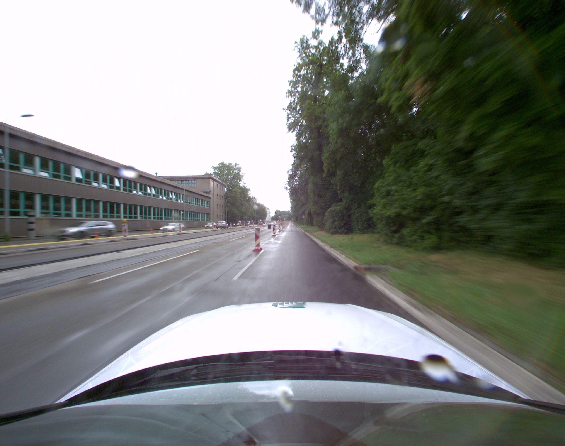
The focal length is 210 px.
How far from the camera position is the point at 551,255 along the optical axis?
442cm

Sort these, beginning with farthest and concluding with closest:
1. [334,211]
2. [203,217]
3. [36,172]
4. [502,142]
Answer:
[203,217] → [36,172] → [334,211] → [502,142]

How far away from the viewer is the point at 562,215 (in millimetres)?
4441

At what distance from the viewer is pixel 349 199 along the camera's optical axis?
1879cm

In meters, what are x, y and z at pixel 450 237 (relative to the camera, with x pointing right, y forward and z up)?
(6.45, 8.34, -0.61)

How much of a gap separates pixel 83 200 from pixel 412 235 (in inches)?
1429

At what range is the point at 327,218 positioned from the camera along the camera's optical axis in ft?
69.2

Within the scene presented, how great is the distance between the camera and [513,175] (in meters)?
4.96

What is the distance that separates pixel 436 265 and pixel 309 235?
1740 cm

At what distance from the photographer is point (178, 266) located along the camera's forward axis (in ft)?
22.3

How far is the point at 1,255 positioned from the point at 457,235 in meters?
17.3

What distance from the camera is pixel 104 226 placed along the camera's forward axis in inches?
782

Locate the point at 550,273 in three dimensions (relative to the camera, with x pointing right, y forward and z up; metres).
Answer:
(5.01, 4.01, -0.96)

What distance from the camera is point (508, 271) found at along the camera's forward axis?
4.40m

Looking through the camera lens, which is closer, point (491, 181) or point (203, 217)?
point (491, 181)

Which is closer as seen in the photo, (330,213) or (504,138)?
(504,138)

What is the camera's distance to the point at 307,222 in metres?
63.8

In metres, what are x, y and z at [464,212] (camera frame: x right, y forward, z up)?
(6.45, 7.65, 0.34)

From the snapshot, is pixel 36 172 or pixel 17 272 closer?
pixel 17 272

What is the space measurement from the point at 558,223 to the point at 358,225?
45.4ft

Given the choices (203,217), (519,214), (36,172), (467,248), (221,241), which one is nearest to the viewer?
(519,214)

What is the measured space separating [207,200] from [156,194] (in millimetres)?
25311

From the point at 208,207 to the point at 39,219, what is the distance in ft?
152
